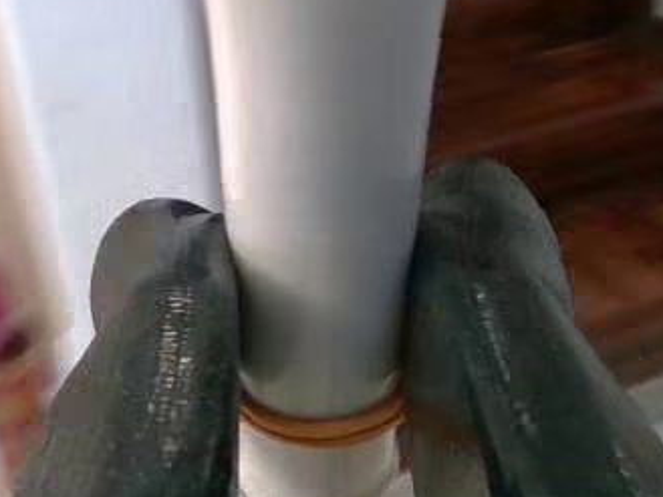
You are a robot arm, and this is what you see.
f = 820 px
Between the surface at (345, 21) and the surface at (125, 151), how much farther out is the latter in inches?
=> About 21.3 in
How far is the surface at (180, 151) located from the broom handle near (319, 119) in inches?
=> About 22.4 in
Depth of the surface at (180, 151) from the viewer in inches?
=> About 24.6 in
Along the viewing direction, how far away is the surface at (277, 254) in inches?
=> About 3.2 in
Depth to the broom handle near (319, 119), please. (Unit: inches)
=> About 2.8 in
